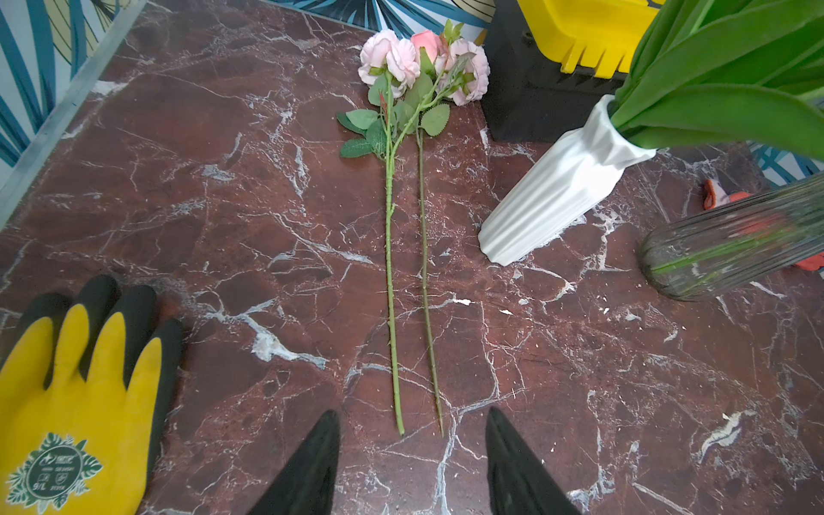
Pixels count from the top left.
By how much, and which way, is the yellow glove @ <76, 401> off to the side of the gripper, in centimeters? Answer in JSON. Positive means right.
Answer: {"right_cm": -23.5}
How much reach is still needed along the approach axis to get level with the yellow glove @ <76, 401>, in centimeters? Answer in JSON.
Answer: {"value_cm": 7.5}
